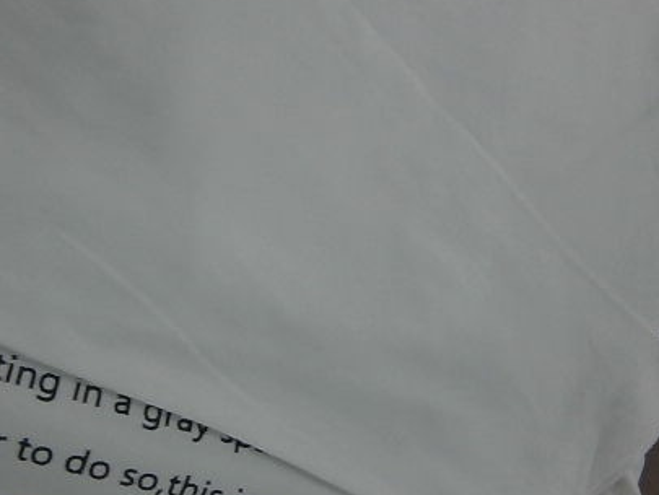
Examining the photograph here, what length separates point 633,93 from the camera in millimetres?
346

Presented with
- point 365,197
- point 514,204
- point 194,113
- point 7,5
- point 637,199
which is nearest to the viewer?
point 7,5

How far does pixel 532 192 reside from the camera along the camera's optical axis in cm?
32.2

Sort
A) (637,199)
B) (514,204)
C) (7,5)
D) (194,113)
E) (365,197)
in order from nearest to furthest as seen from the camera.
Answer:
(7,5) < (194,113) < (365,197) < (514,204) < (637,199)

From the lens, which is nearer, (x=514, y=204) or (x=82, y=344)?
(x=82, y=344)

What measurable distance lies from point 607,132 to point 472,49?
0.251ft

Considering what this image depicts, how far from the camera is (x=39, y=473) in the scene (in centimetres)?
23.8

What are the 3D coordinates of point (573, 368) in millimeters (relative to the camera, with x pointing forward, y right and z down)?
(332, 104, 52)

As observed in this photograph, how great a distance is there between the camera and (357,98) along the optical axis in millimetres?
286

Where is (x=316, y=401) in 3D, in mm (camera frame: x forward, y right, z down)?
(279, -5, 57)

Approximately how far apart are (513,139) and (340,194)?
8.3 cm

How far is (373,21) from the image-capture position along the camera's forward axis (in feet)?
0.947

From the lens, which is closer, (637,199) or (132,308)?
(132,308)

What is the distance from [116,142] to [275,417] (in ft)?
0.367

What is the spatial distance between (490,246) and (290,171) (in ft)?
0.303

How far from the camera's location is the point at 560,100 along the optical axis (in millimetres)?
328

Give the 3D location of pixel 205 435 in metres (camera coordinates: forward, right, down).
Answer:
(0.264, -0.044, 0.066)

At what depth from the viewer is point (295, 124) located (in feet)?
0.901

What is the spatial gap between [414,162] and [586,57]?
0.098 m

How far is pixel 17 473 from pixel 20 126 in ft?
0.364

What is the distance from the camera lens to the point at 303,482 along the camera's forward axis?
0.916 feet

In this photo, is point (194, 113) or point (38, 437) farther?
point (194, 113)

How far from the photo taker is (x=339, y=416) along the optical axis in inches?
11.16
